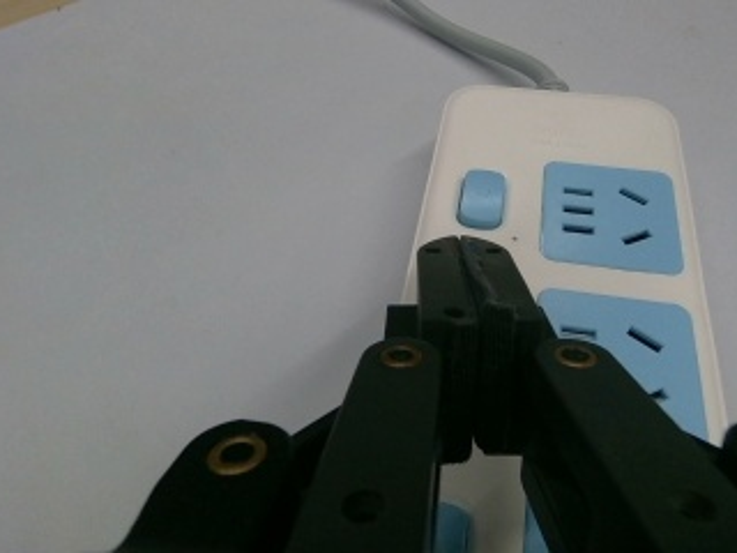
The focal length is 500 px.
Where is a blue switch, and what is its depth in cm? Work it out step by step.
Pixel: (482, 187)
Endpoints: (462, 197), (503, 203)
Apparent span = sqrt((503 - 462)**2 + (203 - 197)**2) = 41 px
True span ~ 1.1 cm
Depth = focal length * true span / apparent span = 500 * 1.1 / 41 = 13.4 cm
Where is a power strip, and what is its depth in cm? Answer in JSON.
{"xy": [558, 180], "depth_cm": 13.7}
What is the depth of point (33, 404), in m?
0.137
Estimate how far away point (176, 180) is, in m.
0.181
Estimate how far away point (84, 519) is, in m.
0.121
